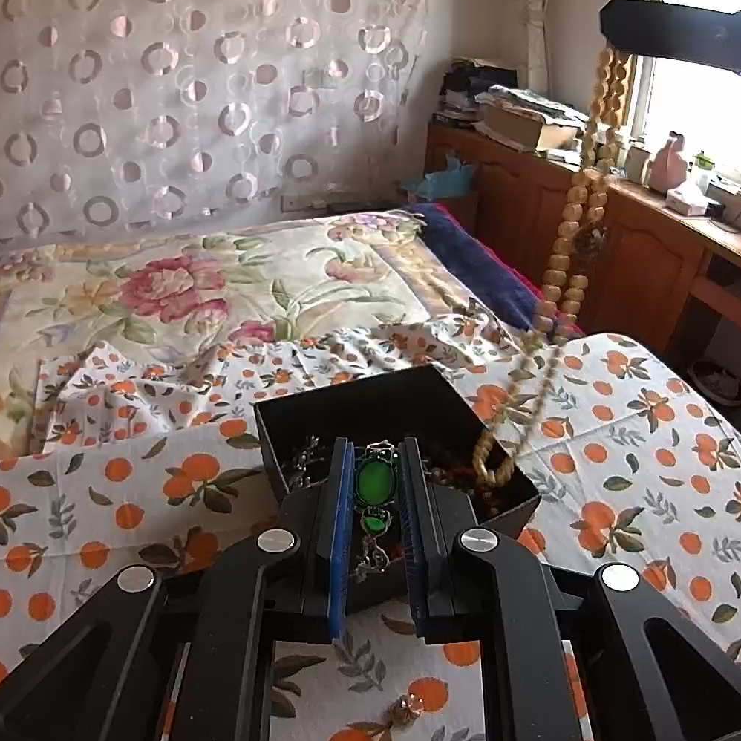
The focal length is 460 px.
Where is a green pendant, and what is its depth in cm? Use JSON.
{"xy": [375, 482], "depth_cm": 11.3}
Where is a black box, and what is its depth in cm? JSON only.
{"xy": [412, 402], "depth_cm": 32.0}
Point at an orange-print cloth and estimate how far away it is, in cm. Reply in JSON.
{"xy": [643, 478], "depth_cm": 31.1}
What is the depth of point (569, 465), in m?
0.32
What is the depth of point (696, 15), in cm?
7.8
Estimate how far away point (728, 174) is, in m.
1.28
